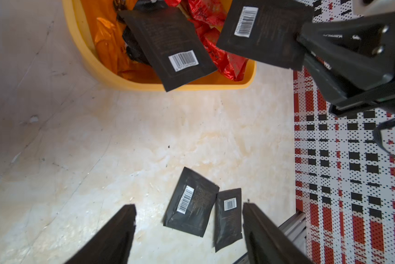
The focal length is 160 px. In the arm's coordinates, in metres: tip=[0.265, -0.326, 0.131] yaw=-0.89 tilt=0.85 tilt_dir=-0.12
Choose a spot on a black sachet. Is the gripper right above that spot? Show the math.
Black sachet: pixel (264, 34)
Spot straight below the gripper: (126, 176)
Offset right in the picture: about 0.102 m
Offset up in the picture: about 0.147 m
Picture right, in the arm's axes = (cos(yaw), sin(yaw)) = (cos(-0.89), sin(-0.89)) = (0.629, -0.777)
Picture up, in the arm's axes = (-sin(yaw), cos(yaw)) = (0.777, 0.629)
Move = offset right * picture right + offset up * picture up = 0.102 * (0.629, -0.777) + 0.147 * (0.777, 0.629) = (0.178, 0.013) m
Goal = tip + move = (0.265, -0.326) + (0.178, 0.013) = (0.443, -0.313) m
Distance to move = sqrt(0.178^2 + 0.013^2) = 0.178 m
Lined up (within 0.02 m)? 0.178 >= 0.02, so no
